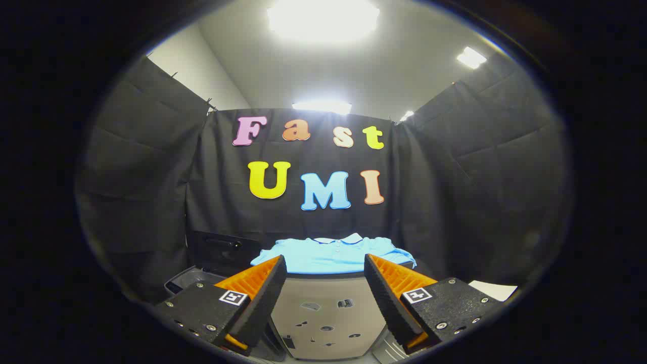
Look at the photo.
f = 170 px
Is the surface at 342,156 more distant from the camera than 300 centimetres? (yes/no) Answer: No.
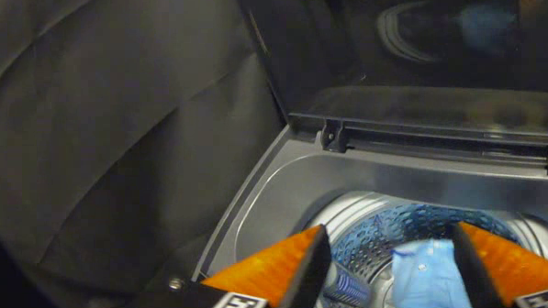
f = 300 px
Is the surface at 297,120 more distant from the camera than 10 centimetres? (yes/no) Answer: Yes.
